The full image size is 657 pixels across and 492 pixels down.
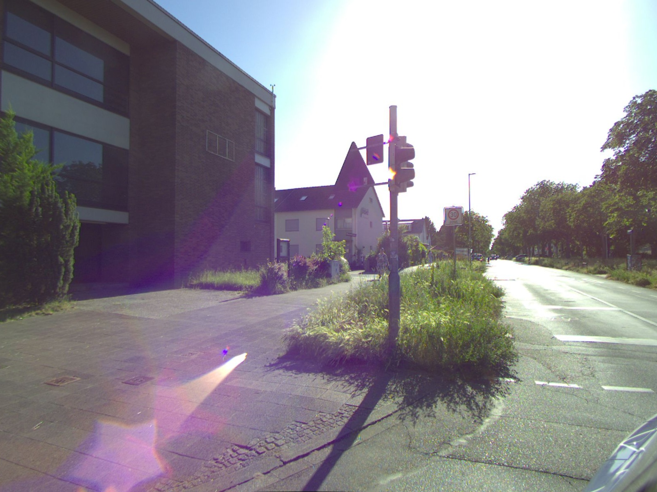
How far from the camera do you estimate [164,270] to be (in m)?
15.5

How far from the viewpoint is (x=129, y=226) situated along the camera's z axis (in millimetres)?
15685

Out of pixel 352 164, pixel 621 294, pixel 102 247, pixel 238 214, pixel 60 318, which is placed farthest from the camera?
pixel 238 214

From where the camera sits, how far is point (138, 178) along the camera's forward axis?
52.6 feet

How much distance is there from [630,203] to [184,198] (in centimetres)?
3032

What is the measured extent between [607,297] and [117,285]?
55.6 ft

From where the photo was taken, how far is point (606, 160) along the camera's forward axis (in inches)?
933

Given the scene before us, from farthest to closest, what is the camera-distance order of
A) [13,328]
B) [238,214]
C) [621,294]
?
[238,214] → [621,294] → [13,328]

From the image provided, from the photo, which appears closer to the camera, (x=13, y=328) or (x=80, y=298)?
(x=13, y=328)

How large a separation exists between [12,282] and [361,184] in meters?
8.60

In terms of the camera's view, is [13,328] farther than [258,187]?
No

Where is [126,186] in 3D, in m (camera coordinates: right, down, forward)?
(-7.94, -2.26, 15.57)

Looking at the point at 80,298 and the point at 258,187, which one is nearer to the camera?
the point at 80,298

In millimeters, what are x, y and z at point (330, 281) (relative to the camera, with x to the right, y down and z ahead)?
(64, 1558, 18773)

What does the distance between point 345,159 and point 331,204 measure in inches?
1440

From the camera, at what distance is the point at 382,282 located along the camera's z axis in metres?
10.6

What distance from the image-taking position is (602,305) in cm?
1171

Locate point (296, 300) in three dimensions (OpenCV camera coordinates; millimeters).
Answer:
(-976, 1563, 12080)

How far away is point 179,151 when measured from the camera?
15.6 metres

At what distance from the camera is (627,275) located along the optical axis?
22628mm

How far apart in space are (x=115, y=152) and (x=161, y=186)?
6.82 feet

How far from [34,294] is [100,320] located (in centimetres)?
227

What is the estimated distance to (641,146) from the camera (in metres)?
21.5
